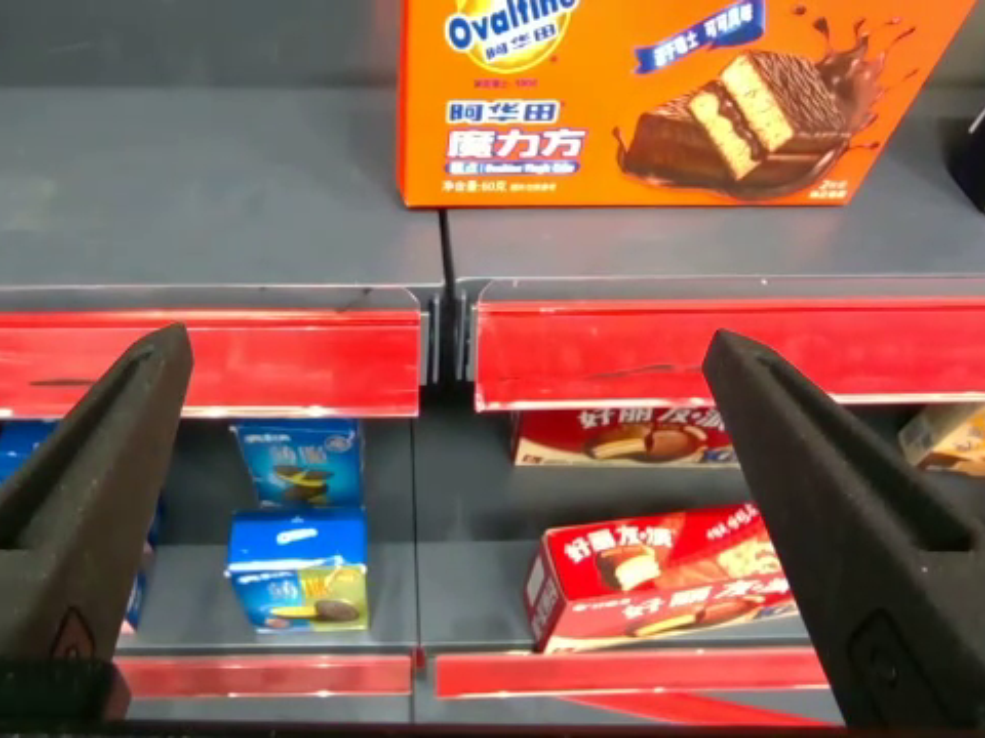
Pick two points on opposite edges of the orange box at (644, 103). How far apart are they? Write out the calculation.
Physical size ≈ 17.0 cm
Edges: (401, 103), (910, 103)
Apparent size = 910 - 401 = 509 px
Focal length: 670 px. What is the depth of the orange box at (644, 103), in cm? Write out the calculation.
Depth = focal length × physical size / apparent size = 670 × 17.0 / 509 = 22.4 cm
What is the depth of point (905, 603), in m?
0.074
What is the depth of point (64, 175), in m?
0.274
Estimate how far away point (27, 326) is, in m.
0.227
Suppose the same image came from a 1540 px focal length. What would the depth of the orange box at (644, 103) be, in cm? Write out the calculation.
Depth = focal length × physical size / apparent size = 1540 × 17.0 / 509 = 51.4 cm
